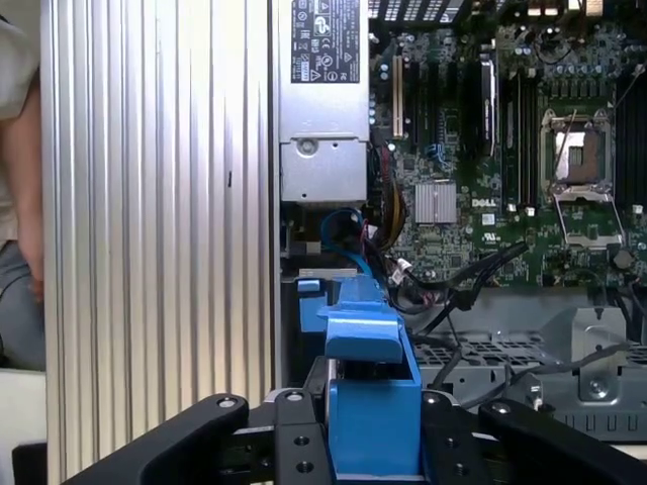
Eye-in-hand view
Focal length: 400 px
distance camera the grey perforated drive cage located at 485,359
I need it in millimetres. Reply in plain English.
381 mm or so.
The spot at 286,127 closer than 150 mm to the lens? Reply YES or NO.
NO
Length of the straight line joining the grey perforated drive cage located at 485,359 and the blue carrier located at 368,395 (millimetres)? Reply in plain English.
About 320 mm apart.
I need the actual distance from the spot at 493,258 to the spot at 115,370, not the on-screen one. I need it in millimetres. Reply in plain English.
The distance is about 442 mm.
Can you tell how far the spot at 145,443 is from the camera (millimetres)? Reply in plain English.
The camera is 91 mm from the spot at 145,443.
